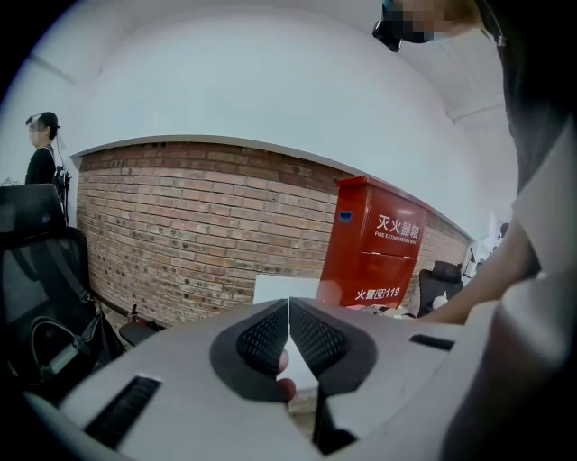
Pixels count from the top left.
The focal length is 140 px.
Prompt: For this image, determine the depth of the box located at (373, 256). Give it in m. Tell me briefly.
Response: 0.380 m.

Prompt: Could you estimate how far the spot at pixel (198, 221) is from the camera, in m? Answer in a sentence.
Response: The camera is 0.684 m from the spot at pixel (198, 221).

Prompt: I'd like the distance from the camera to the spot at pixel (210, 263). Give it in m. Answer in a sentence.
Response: That's 0.729 m.

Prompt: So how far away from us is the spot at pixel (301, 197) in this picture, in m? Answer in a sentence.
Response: It's 0.753 m away.

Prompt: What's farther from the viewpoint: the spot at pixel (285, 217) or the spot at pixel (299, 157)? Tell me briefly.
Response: Probably the spot at pixel (285, 217).

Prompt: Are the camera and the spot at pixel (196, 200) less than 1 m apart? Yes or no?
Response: yes

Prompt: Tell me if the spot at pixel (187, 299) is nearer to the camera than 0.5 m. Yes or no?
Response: no

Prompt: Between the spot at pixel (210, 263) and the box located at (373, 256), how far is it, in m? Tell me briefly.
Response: Roughly 0.809 m.

